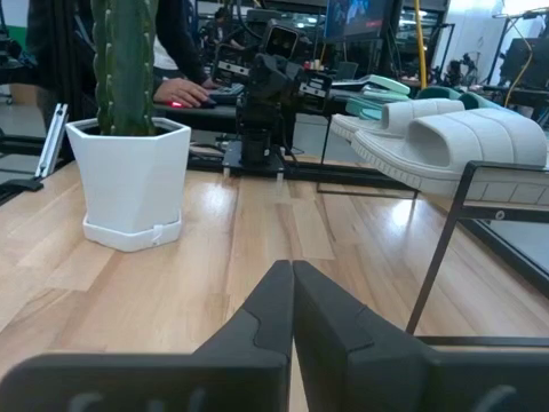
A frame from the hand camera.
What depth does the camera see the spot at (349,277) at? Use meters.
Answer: 0.455
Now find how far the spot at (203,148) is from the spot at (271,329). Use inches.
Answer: 33.6
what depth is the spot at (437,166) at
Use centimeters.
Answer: 30.2
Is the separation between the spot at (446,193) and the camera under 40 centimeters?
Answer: Yes.
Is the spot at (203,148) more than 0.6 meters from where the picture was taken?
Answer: Yes.
